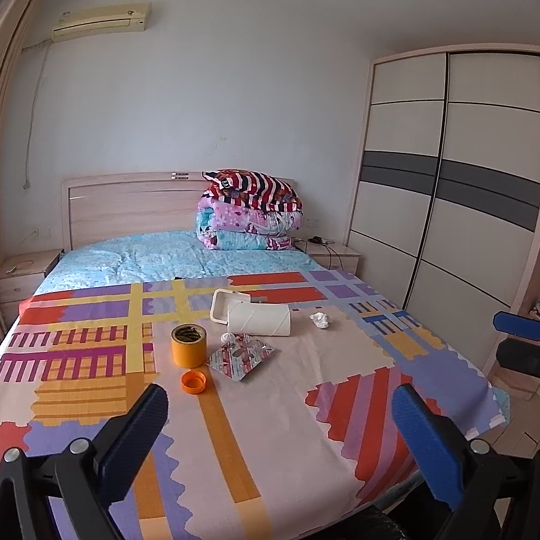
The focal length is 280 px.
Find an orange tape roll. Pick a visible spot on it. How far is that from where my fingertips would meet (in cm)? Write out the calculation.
Where the fingertips would meet: pixel (279, 380), depth ≈ 13.1 cm
Orange tape roll: pixel (189, 346), depth ≈ 30.0 cm
Forward = object depth − fingertip depth = 30.0 − 13.1 = 16.9 cm
Right of the fingertips ≈ -10.1 cm
Down from the fingertips ≈ 0.8 cm
Total distance = √(forward² + right² + down²) = √(16.9² + (-10.1)² + 0.8²) = 19.7 cm
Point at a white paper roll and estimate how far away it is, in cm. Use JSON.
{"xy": [258, 318], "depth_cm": 38.7}
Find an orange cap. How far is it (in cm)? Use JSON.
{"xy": [193, 382], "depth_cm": 29.2}
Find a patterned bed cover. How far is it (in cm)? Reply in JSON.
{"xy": [273, 432], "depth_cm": 25.2}
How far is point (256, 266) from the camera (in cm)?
134.1
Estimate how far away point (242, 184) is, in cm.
142.3
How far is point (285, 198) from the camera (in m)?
1.589
